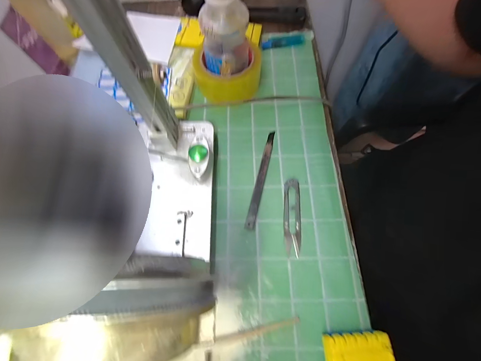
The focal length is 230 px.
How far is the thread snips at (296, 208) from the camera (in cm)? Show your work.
Edge pixels: (295, 178), (295, 256)
Actual size across the view ~ 10.3 cm
Size in the image = 256 - 178 = 78 px
Depth = focal length * actual size / size in the image = 230 * 10.3 / 78 = 30.4 cm
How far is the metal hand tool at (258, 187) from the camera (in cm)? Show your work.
Edge pixels: (270, 132), (248, 229)
Actual size across the view ~ 14.1 cm
Size in the image = sqrt((270 - 248)**2 + (229 - 132)**2) = 99 px
Depth = focal length * actual size / size in the image = 230 * 14.1 / 99 = 32.8 cm
